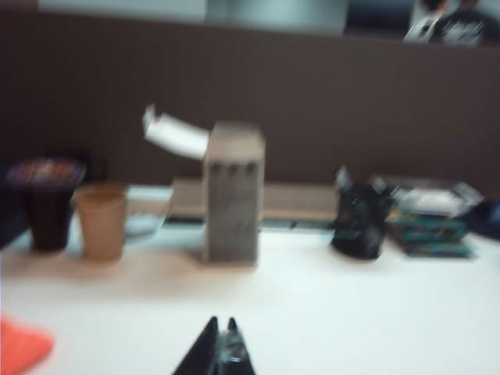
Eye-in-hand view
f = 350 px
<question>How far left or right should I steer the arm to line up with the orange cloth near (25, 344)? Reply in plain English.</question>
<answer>The lateral move that lines the hand up with the orange cloth is 0.217 meters left.</answer>
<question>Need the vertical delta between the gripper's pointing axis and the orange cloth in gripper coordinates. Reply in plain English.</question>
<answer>Relative to where the jaws point in the wrist view, the orange cloth is 0.220 meters down.</answer>
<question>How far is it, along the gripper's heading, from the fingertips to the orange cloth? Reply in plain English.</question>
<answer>In the pointing direction, the distance still to close between the jaws and the orange cloth is 0.161 meters.</answer>
